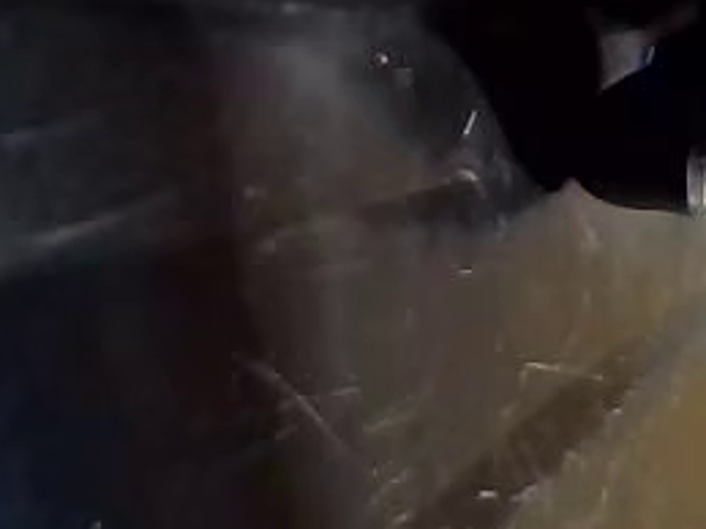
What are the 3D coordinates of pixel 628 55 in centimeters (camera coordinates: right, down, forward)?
(4.1, -3.1, 11.9)

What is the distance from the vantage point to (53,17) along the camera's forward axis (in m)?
0.087

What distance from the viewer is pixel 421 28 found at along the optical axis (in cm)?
12.0

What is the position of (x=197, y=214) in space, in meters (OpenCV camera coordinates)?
(-0.017, -0.006, 0.093)

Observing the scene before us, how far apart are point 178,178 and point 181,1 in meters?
0.022

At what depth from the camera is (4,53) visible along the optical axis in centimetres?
8.3

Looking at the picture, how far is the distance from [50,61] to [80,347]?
0.096 ft

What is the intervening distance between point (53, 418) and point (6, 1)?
0.138ft

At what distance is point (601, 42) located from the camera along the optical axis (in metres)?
0.120

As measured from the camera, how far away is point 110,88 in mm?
90

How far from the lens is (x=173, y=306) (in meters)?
0.090

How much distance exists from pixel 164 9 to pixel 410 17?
0.123 ft

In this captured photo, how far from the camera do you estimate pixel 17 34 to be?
0.085 meters

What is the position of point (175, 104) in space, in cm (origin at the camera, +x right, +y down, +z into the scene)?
(-2.0, -1.8, 9.4)

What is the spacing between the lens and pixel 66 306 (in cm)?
8.2

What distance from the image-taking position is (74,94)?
3.42 inches

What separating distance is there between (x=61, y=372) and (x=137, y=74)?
3.3 cm
